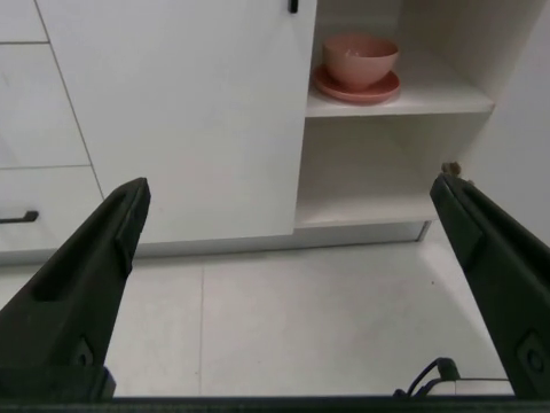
I need to know which of the spot at pixel x=354, y=29 and the spot at pixel x=16, y=133 is farther from the camera.
A) the spot at pixel x=16, y=133
B) the spot at pixel x=354, y=29
Answer: B) the spot at pixel x=354, y=29
I need to know which of the spot at pixel x=32, y=39 and the spot at pixel x=265, y=215 is farther from the camera.
A) the spot at pixel x=265, y=215
B) the spot at pixel x=32, y=39
Answer: A) the spot at pixel x=265, y=215
I need to know which of the spot at pixel x=180, y=37 and the spot at pixel x=5, y=182 is farther from the camera.
A) the spot at pixel x=180, y=37
B) the spot at pixel x=5, y=182
Answer: B) the spot at pixel x=5, y=182
Find the distance between the spot at pixel x=268, y=293 and the camera.
A) 0.483 metres
B) 0.276 metres
C) 0.844 metres
D) 0.158 metres
Answer: C) 0.844 metres
What's the as-the-crow-flies distance from the spot at pixel x=180, y=37 to the spot at pixel x=354, y=29?
A) 1.309 metres
B) 0.645 metres
C) 0.318 metres
D) 2.657 metres
Answer: B) 0.645 metres
